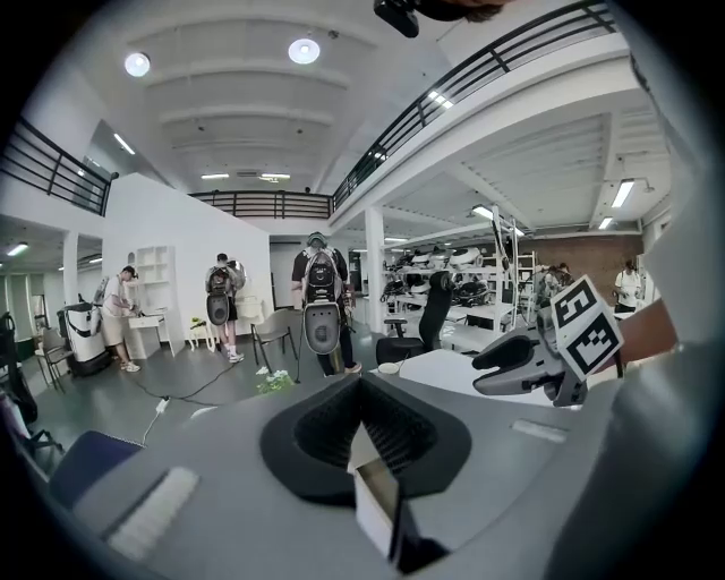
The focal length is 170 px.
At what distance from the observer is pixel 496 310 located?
131.1cm

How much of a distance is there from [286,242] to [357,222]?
2.460 metres

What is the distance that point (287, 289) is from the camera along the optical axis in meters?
5.181

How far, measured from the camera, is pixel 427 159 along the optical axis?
164.1cm

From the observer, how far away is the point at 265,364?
2061 millimetres

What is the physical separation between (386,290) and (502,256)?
189.9cm

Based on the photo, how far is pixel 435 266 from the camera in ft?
6.164

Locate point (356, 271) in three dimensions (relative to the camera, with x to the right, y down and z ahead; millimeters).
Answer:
(-230, -712, 7050)

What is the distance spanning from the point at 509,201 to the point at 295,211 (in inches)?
213.71

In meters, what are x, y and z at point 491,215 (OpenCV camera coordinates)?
(2.584, -1.455, 2.785)

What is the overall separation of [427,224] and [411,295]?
2.932 meters

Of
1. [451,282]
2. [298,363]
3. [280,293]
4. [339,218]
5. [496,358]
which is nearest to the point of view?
[496,358]

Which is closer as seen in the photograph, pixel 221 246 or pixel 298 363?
pixel 298 363

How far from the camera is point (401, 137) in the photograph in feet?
7.479

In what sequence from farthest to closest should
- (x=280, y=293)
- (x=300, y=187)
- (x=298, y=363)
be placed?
(x=300, y=187) → (x=280, y=293) → (x=298, y=363)

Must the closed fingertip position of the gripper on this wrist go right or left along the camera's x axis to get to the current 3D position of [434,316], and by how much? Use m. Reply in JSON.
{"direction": "right", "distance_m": 0.620}

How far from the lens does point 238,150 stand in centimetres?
424.6

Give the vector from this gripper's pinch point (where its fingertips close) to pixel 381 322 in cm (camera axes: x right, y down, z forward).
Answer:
(35.5, 58.3, 303.5)

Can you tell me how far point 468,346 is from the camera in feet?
5.187

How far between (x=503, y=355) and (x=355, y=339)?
9.577 feet

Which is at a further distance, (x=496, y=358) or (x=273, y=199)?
(x=273, y=199)

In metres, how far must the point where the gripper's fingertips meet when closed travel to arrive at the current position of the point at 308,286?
1.428

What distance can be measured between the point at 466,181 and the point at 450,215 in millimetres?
2288

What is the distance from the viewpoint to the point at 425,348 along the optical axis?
4.614ft

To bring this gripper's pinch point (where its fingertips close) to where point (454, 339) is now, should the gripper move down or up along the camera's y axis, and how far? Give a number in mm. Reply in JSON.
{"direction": "down", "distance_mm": 527}

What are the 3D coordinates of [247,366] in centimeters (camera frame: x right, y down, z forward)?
(-157.4, 107.9, 197.8)

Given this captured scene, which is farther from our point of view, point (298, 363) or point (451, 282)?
point (298, 363)
